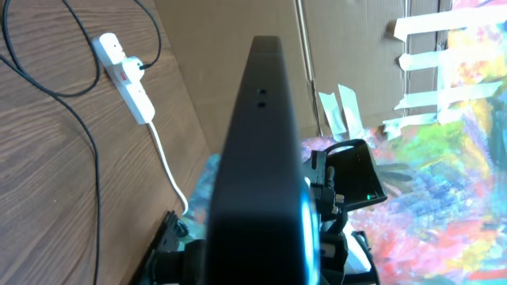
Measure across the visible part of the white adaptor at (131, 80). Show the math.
True size ≈ 20.3 cm
Edge pixels: (104, 34), (153, 116)
Size in pixels = √((153 − 104)² + (116 − 34)²) = 96 px
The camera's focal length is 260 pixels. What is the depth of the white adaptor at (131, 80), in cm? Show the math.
Distance = focal length × true size ÷ size in pixels = 260 × 20.3 ÷ 96 = 55.0 cm
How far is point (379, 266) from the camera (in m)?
1.318
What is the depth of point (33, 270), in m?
0.344
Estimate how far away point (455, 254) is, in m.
1.235
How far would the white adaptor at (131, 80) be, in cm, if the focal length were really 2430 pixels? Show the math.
Distance = focal length × true size ÷ size in pixels = 2430 × 20.3 ÷ 96 = 513.8 cm
